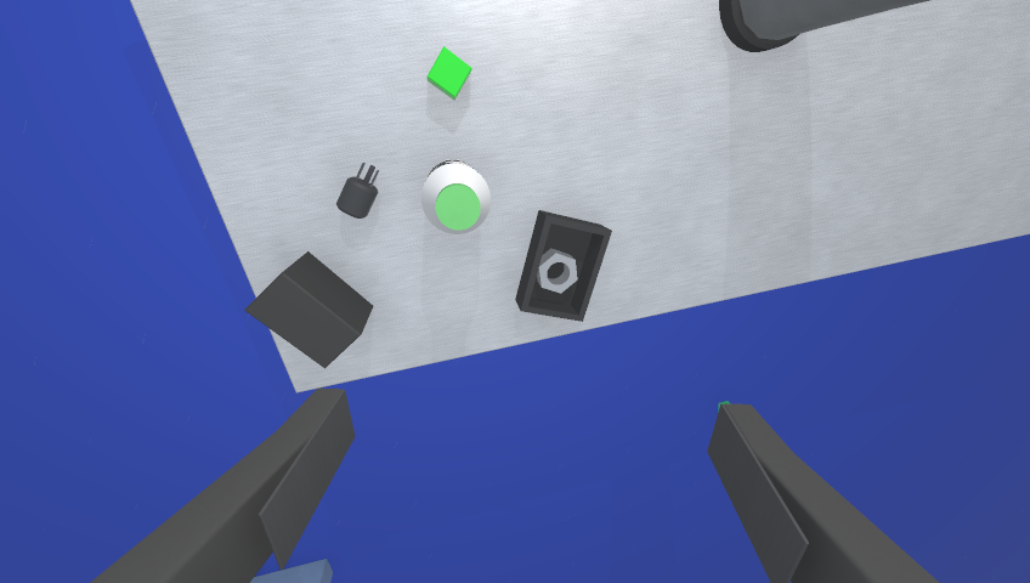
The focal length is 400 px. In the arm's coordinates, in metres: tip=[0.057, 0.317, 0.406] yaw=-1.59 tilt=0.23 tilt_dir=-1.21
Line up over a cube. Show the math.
Cube: at (448, 73)
Going straight down, the gripper lands at: (466, 215)
Offset right in the picture ≈ -0.011 m
Offset up in the picture ≈ 0.121 m
Picture right, in the arm's axes = (cos(yaw), sin(yaw)) = (cos(-1.59), sin(-1.59)) = (-0.019, -1.000)
Picture up, in the arm's axes = (-sin(yaw), cos(yaw)) = (1.000, -0.019)
Move = offset right * picture right + offset up * picture up = -0.011 * (-0.019, -1.000) + 0.121 * (1.000, -0.019) = (0.121, 0.009) m
Goal = tip + move = (0.057, 0.317) + (0.121, 0.009) = (0.178, 0.326) m
Length of the move = sqrt(0.121^2 + 0.009^2) = 0.121 m
Lined up before moving (within 0.02 m)? 0.121 >= 0.02, so no
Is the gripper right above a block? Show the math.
Block: at (312, 310)
Going straight down, the gripper lands at: (466, 215)
Offset right in the picture ≈ -0.134 m
Offset up in the picture ≈ -0.065 m
Picture right, in the arm's axes = (cos(yaw), sin(yaw)) = (cos(-1.59), sin(-1.59)) = (-0.019, -1.000)
Picture up, in the arm's axes = (-sin(yaw), cos(yaw)) = (1.000, -0.019)
Move = offset right * picture right + offset up * picture up = -0.134 * (-0.019, -1.000) + (-0.065) * (1.000, -0.019) = (-0.062, 0.135) m
Goal = tip + move = (0.057, 0.317) + (-0.062, 0.135) = (-0.005, 0.452) m
Length of the move = sqrt((-0.062)^2 + 0.135^2) = 0.149 m
Lined up (within 0.02 m)? 0.149 >= 0.02, so no
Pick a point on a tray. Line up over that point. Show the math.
Tray: at (576, 248)
Going straight down, the gripper lands at: (466, 215)
Offset right in the picture ≈ 0.115 m
Offset up in the picture ≈ -0.036 m
Picture right, in the arm's axes = (cos(yaw), sin(yaw)) = (cos(-1.59), sin(-1.59)) = (-0.019, -1.000)
Picture up, in the arm's axes = (-sin(yaw), cos(yaw)) = (1.000, -0.019)
Move = offset right * picture right + offset up * picture up = 0.115 * (-0.019, -1.000) + (-0.036) * (1.000, -0.019) = (-0.038, -0.114) m
Goal = tip + move = (0.057, 0.317) + (-0.038, -0.114) = (0.019, 0.203) m
Length of the move = sqrt((-0.038)^2 + (-0.114)^2) = 0.120 m
Lined up before moving (within 0.02 m)? 0.120 >= 0.02, so no
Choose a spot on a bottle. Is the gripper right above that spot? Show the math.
Bottle: at (456, 197)
Going straight down, the gripper lands at: (466, 215)
Offset right in the picture ≈ -0.013 m
Offset up in the picture ≈ 0.034 m
Picture right, in the arm's axes = (cos(yaw), sin(yaw)) = (cos(-1.59), sin(-1.59)) = (-0.019, -1.000)
Picture up, in the arm's axes = (-sin(yaw), cos(yaw)) = (1.000, -0.019)
Move = offset right * picture right + offset up * picture up = -0.013 * (-0.019, -1.000) + 0.034 * (1.000, -0.019) = (0.034, 0.012) m
Goal = tip + move = (0.057, 0.317) + (0.034, 0.012) = (0.091, 0.329) m
Length of the move = sqrt(0.034^2 + 0.012^2) = 0.036 m
Lined up (within 0.02 m)? 0.036 >= 0.02, so no
